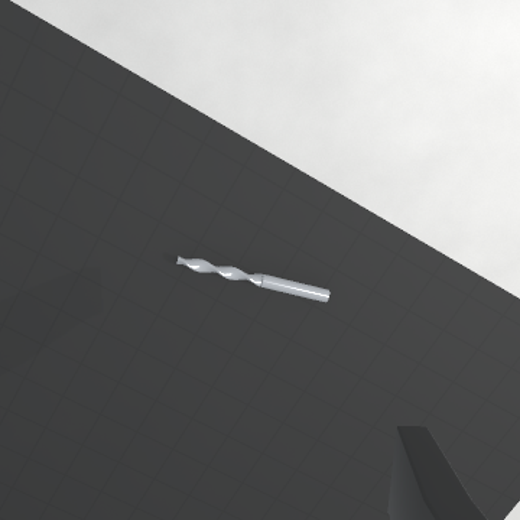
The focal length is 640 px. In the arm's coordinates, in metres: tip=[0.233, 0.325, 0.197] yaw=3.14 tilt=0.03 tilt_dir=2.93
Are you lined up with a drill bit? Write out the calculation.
Drill bit: pixel (259, 279)
Spot straight below the gripper: (199, 204)
Error right in the image ≈ 0.035 m
Error up in the image ≈ -0.043 m
Image right, in the arm's axes = (cos(yaw), sin(yaw)) = (cos(3.14), sin(3.14)) = (-1.000, 0.002)
Image up, in the arm's axes = (-sin(yaw), cos(yaw)) = (-0.002, -1.000)
Move = error right * image right + error up * image up = 0.035 * (-1.000, 0.002) + (-0.043) * (-0.002, -1.000) = (-0.035, 0.043) m
New position = tip + move = (0.233, 0.325) + (-0.035, 0.043) = (0.198, 0.368) m
Distance to move = sqrt((-0.035)^2 + 0.043^2) = 0.055 m
Lined up (within 0.02 m)? 0.055 >= 0.02, so no
